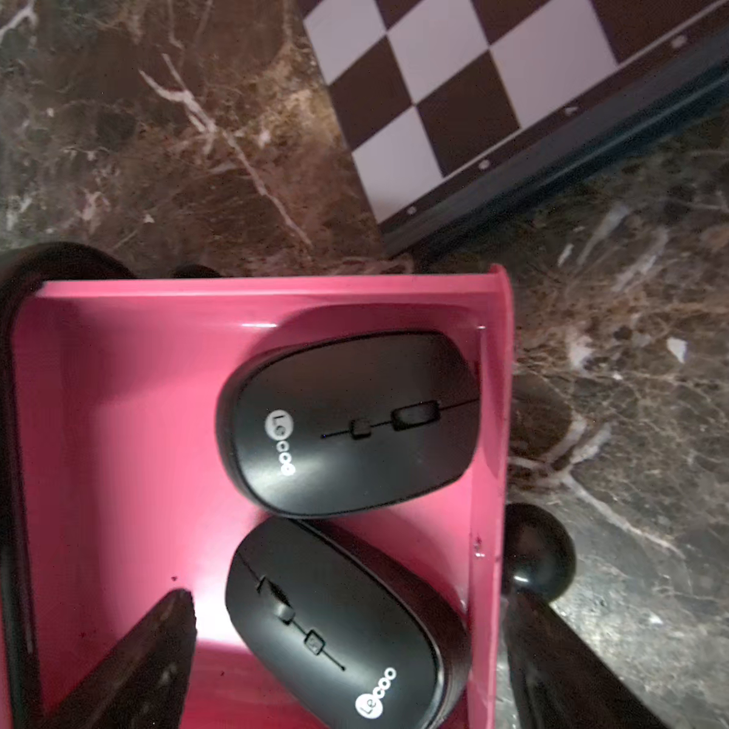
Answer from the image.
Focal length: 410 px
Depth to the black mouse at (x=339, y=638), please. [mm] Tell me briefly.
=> Approximately 143 mm.
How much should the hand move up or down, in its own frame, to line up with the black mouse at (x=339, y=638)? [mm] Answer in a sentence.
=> Move the gripper 53 mm down.
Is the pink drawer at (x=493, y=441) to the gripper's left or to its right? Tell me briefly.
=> Right for the pink drawer at (x=493, y=441).
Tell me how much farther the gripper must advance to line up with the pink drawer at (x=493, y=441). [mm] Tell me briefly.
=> Approx. 43 mm.
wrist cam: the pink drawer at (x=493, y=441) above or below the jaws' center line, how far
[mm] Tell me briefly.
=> 14 mm up in the tool frame.
